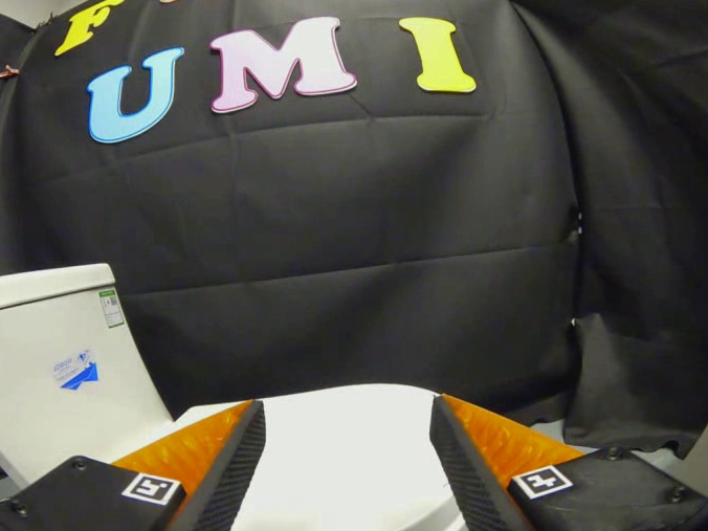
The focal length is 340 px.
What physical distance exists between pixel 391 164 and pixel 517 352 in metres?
0.643

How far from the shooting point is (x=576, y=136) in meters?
0.688

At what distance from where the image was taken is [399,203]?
28.50 inches

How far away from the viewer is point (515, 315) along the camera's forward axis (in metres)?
0.789

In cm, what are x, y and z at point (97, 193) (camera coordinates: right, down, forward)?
(-64.4, -20.4, 64.7)

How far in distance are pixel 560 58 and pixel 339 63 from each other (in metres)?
0.641

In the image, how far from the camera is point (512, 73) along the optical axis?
69.5cm

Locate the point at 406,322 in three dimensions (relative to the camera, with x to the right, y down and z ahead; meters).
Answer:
(0.122, 0.149, 0.762)

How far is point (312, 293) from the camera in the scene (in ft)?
2.403

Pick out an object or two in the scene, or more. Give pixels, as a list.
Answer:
- white tank (35,362)

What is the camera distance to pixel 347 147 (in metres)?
0.695

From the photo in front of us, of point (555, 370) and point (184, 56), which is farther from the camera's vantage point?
point (555, 370)

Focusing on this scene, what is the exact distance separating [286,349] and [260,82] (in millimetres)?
718

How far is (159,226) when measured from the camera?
0.679 meters

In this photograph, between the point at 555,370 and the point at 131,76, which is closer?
the point at 131,76

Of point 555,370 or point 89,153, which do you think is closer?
point 89,153

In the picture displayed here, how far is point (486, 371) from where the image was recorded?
0.804m

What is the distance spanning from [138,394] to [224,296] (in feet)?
1.084
